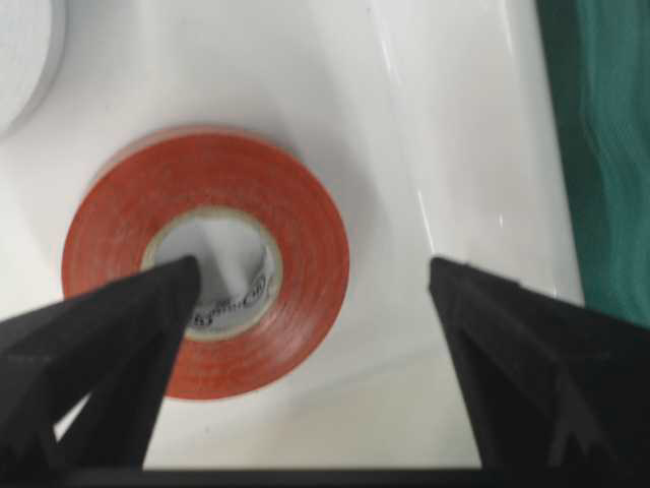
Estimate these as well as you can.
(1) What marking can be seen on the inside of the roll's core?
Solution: There is dark printed lettering on the pale inner surface of the core.
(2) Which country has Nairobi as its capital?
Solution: Kenya
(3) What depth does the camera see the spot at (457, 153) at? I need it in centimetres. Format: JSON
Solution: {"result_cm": 18.8}
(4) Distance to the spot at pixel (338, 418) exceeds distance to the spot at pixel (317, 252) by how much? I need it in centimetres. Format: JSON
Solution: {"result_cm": 3.2}
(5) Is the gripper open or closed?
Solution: It's open.
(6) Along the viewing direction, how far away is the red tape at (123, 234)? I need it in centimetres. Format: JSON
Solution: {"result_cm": 16.9}
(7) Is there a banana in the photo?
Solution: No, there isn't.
